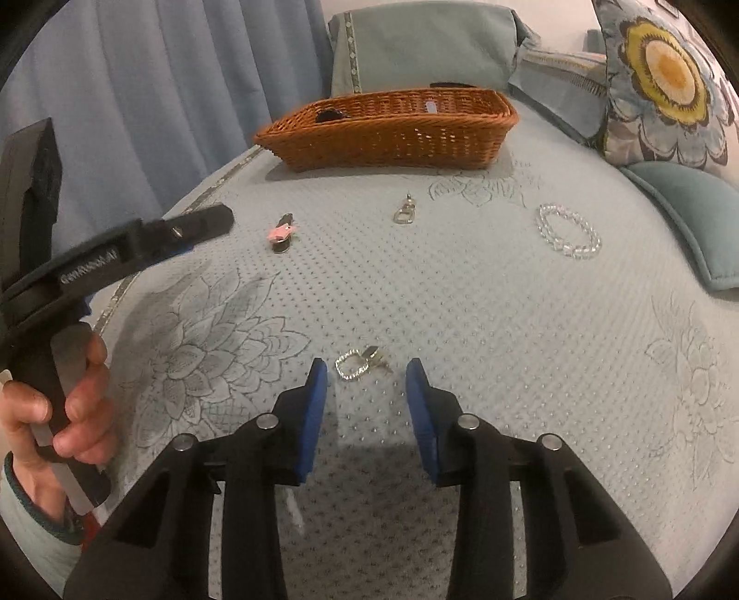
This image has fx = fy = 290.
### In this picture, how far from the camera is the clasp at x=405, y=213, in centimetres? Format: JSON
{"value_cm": 20.8}

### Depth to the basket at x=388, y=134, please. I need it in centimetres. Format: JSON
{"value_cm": 23.4}

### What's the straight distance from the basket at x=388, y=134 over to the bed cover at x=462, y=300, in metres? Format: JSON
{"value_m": 0.181}

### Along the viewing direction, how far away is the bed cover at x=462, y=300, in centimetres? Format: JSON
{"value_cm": 14.7}

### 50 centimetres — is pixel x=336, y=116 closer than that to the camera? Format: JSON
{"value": true}

